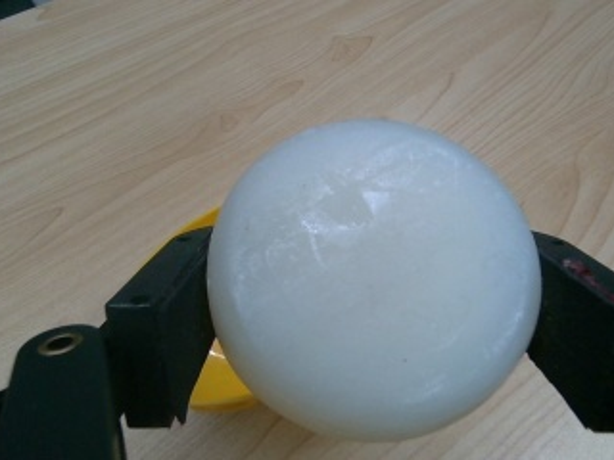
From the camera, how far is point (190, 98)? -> It's 26.9 cm away.
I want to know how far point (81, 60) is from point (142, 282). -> Looks like 27.5 cm.
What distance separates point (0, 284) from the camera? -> It's roughly 21.0 cm from the lens.
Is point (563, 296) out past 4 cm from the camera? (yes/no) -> yes
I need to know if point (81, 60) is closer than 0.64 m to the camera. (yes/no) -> yes
